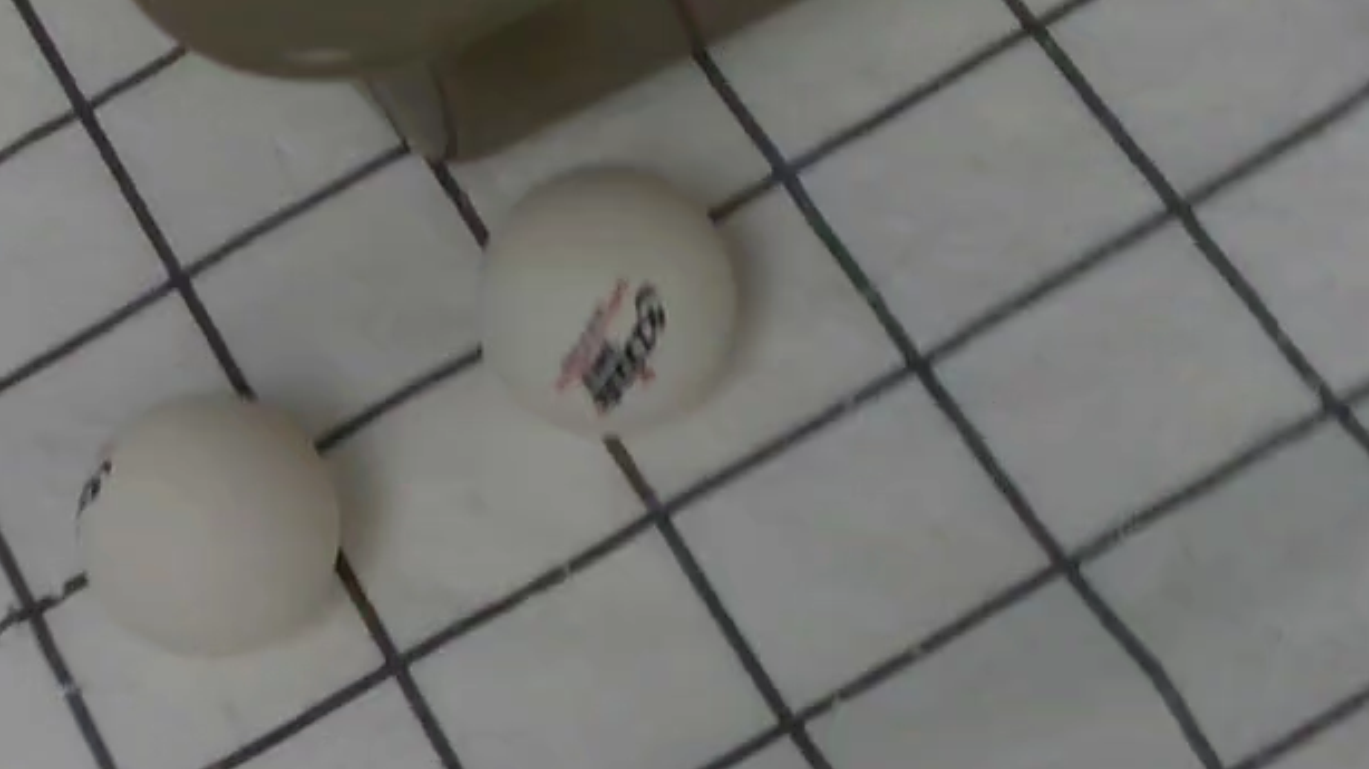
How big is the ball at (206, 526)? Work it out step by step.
Real span ≈ 3.9 cm
Edges: (79, 526), (340, 526)
Apparent span = 340 − 79 = 261 px
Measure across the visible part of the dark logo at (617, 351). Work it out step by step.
Real span ≈ 1.9 cm
Edges: (589, 396), (657, 289)
Apparent span = √((657 − 589)² + (396 − 289)²) = 127 px
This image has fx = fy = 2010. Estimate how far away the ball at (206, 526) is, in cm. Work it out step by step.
Depth = focal length × real span ÷ apparent span = 2010 × 3.9 ÷ 261 = 30.0 cm
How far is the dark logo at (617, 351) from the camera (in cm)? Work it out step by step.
Depth = focal length × real span ÷ apparent span = 2010 × 1.9 ÷ 127 = 30.1 cm
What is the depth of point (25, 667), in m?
0.326
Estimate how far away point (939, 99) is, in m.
0.333
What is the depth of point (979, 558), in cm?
30.9
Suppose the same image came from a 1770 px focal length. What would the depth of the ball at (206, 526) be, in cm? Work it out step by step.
Depth = focal length × real span ÷ apparent span = 1770 × 3.9 ÷ 261 = 26.4 cm
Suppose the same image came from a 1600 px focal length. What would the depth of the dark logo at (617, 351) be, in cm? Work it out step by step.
Depth = focal length × real span ÷ apparent span = 1600 × 1.9 ÷ 127 = 23.9 cm
